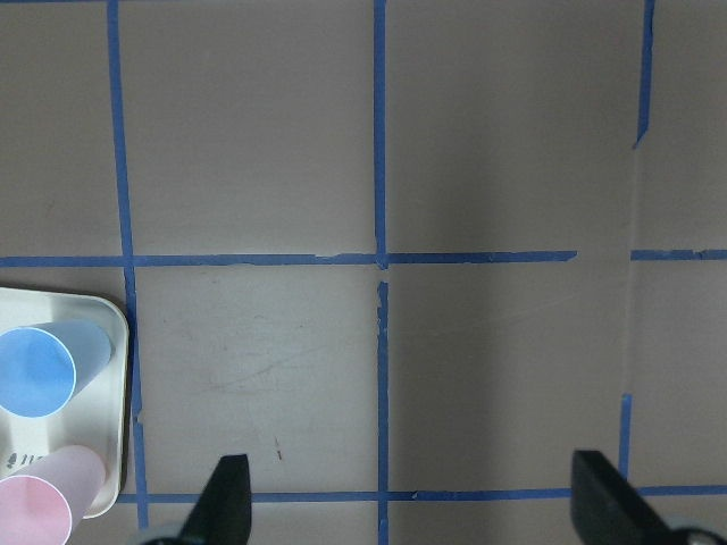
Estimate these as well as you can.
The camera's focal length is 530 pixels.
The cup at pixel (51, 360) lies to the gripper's left.
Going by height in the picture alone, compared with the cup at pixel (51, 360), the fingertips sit lower.
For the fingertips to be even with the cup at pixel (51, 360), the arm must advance 32.2 cm.
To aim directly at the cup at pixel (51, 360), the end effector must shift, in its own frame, down.
